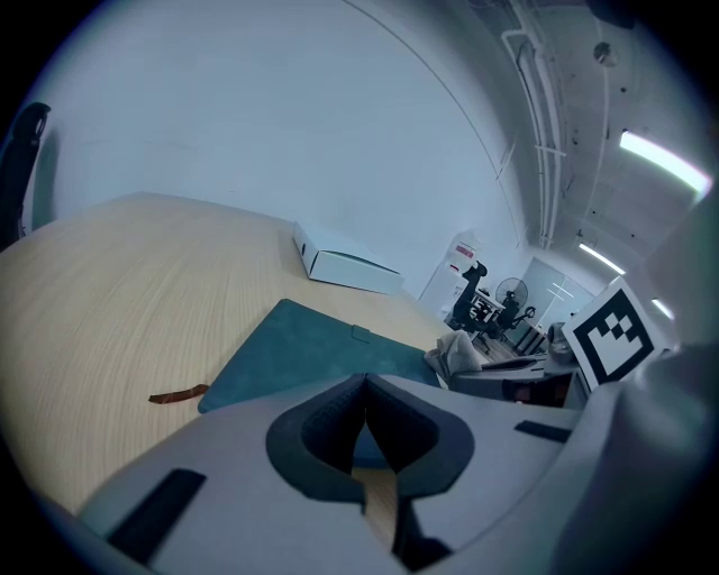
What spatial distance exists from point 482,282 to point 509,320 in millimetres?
1580

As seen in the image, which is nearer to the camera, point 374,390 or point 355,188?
point 374,390

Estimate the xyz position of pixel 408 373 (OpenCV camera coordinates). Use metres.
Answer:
(0.053, 0.097, 0.179)

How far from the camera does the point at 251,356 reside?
4.73 inches

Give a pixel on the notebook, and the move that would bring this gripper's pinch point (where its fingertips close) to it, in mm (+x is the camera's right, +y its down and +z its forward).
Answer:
(315, 354), offset (-52, 9, 43)

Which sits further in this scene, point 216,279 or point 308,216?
point 308,216

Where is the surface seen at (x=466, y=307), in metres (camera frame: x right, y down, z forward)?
(1.366, 0.248, 2.014)

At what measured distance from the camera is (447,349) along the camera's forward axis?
17.0 cm

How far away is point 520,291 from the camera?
10.167ft

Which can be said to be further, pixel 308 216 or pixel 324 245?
pixel 308 216

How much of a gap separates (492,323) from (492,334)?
6.96 inches

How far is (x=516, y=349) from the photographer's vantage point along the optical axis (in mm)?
3030

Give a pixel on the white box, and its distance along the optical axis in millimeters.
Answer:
(343, 261), 327 millimeters

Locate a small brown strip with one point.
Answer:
(180, 393)

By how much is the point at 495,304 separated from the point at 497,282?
1.173m

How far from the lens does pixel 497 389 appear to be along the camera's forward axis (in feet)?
0.385

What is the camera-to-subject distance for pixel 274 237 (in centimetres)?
46.5

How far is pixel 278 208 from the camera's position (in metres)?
0.755

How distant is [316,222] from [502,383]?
3.200 ft

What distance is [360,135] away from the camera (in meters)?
0.734
